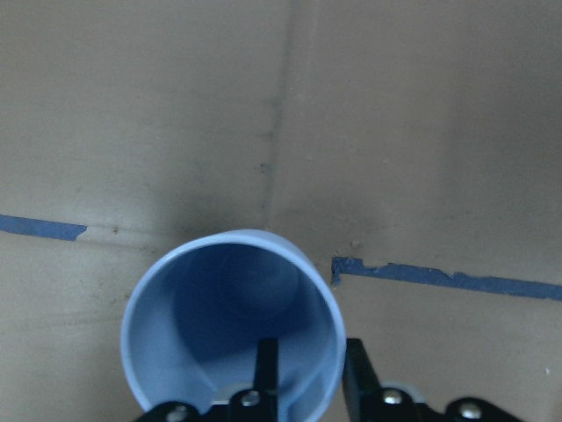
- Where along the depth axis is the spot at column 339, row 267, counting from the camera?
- Approximately 24.6 cm.
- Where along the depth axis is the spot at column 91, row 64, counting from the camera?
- Approximately 23.3 cm.
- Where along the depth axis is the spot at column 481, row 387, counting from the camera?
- Approximately 25.5 cm.
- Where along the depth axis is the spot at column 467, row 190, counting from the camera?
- Approximately 24.5 cm.
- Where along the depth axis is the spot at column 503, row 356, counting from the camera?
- Approximately 25.4 cm.
